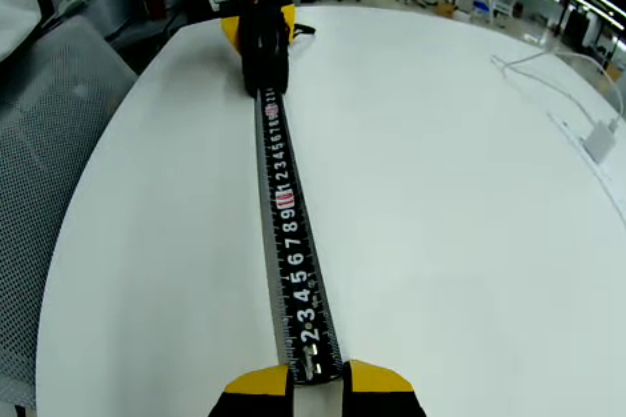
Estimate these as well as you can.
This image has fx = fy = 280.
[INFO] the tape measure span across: 27 mm
